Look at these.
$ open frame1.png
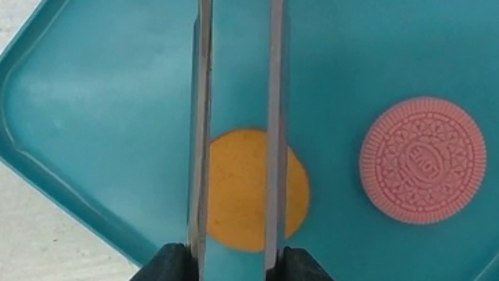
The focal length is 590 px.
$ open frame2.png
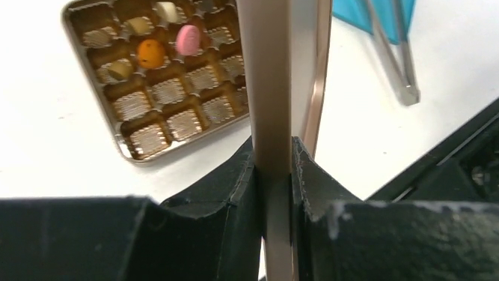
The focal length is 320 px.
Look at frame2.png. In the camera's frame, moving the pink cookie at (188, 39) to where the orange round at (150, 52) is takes 0.039 m to the left, 0.016 m down and 0.012 m back.
